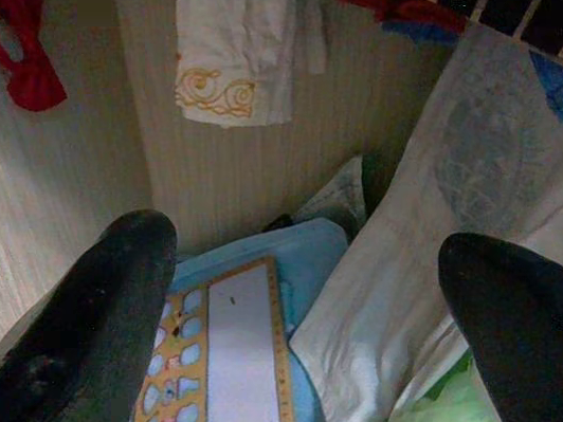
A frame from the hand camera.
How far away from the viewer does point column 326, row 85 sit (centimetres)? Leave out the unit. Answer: 53.7
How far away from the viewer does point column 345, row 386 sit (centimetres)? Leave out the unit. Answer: 41.8
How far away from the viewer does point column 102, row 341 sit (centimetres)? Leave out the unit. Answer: 6.1
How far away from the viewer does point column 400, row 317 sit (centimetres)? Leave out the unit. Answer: 39.2
